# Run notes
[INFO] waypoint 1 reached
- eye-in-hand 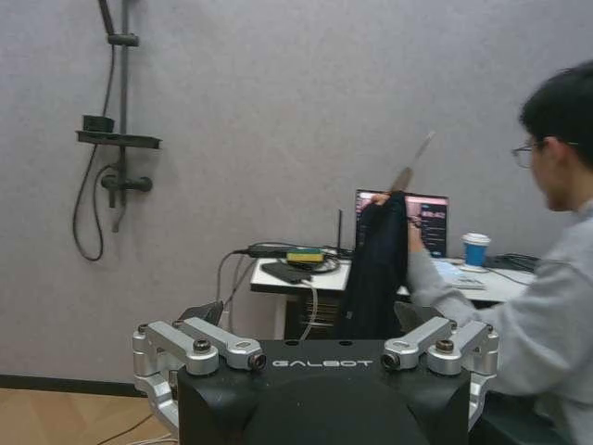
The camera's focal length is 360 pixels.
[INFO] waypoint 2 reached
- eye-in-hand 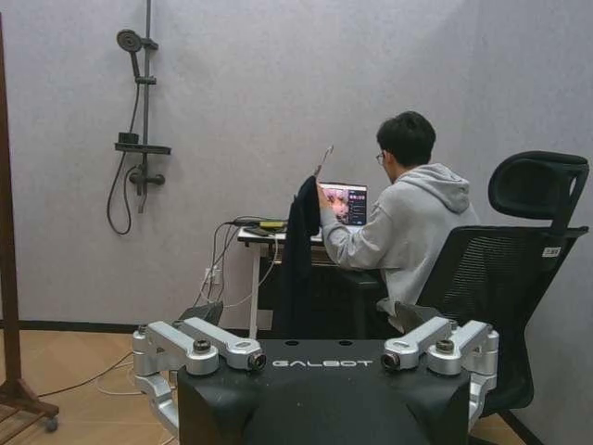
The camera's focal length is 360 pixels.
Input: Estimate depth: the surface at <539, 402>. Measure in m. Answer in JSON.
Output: {"value_m": 1.48}
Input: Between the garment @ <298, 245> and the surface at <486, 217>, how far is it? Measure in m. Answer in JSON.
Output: {"value_m": 1.20}
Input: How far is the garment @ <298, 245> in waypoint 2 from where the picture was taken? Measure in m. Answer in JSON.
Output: {"value_m": 1.22}
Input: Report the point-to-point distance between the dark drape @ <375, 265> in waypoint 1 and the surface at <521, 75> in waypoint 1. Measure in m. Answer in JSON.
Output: {"value_m": 1.33}
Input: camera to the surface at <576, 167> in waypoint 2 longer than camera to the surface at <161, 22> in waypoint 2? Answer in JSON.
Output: {"value": false}
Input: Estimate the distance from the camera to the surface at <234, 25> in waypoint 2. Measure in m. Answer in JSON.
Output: {"value_m": 2.02}
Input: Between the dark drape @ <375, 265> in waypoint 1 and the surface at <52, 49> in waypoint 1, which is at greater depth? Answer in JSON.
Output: {"value": "surface at <52, 49> in waypoint 1"}
